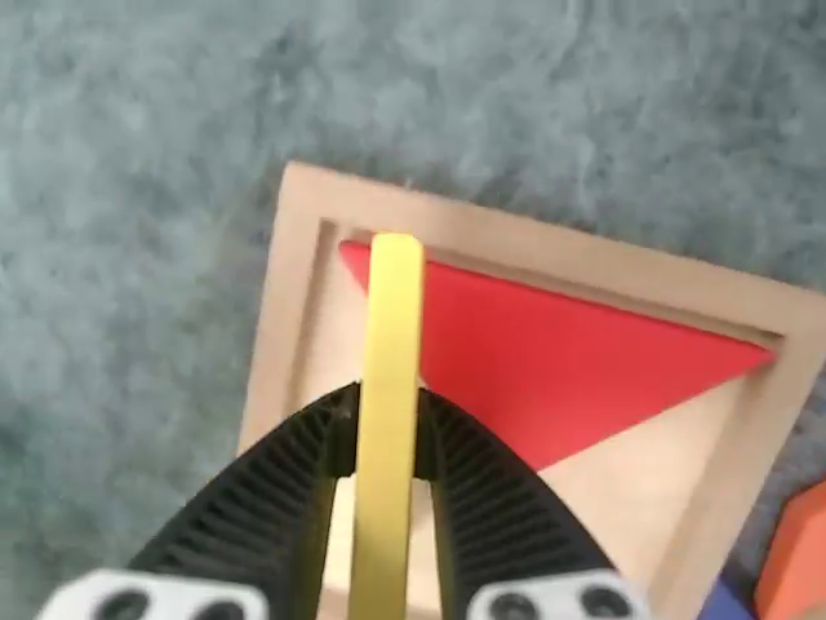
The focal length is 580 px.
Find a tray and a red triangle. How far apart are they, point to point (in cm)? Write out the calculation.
Tray: pixel (287, 284), depth ~ 13.3 cm
Red triangle: pixel (555, 363), depth ~ 13.4 cm
Offset across the image ~ 6.4 cm
Depth offset = 13.4 - 13.3 = 0.1 cm
Total distance = sqrt(offset across the image**2 + depth offset**2) = sqrt(6.4**2 + 0.1**2) = 6.4 cm
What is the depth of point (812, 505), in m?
0.146
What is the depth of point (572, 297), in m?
0.131
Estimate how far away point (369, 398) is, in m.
0.105
